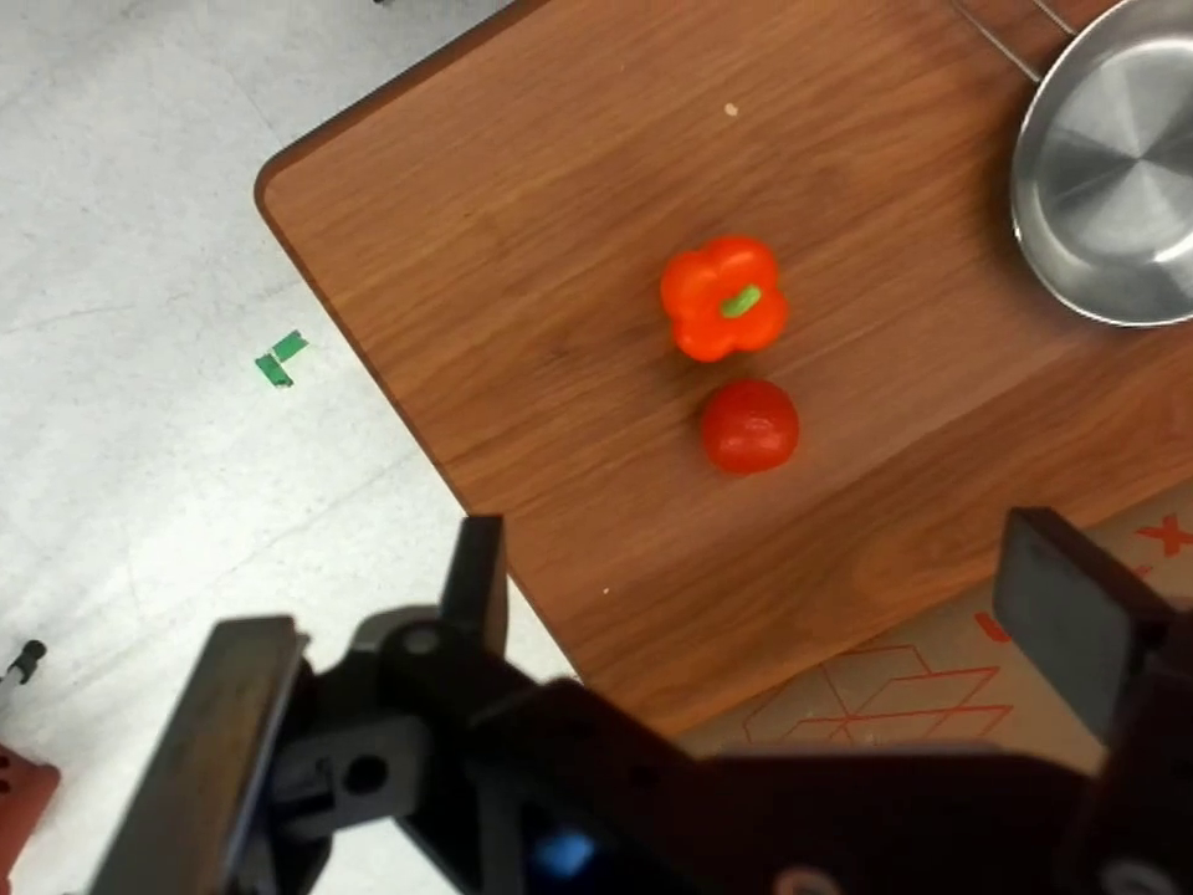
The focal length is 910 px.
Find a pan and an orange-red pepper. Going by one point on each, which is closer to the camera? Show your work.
Pan: at (1182, 132), depth ≈ 38.0 cm
Orange-red pepper: at (723, 300), depth ≈ 33.8 cm
Comparison: 33.8 < 38.0
Answer: orange-red pepper
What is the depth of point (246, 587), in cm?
122.9
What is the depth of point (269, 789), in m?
0.092
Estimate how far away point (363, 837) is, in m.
1.435
